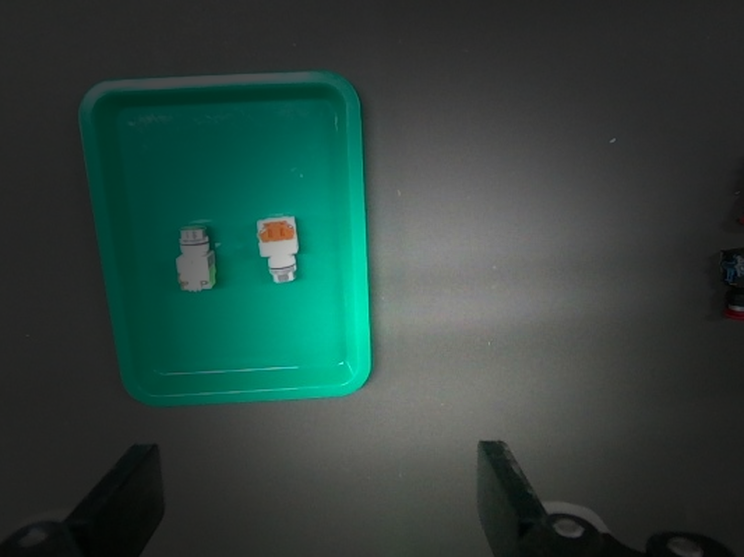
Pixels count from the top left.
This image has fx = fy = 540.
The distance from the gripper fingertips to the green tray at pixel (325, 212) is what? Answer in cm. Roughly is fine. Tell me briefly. roughly 42 cm
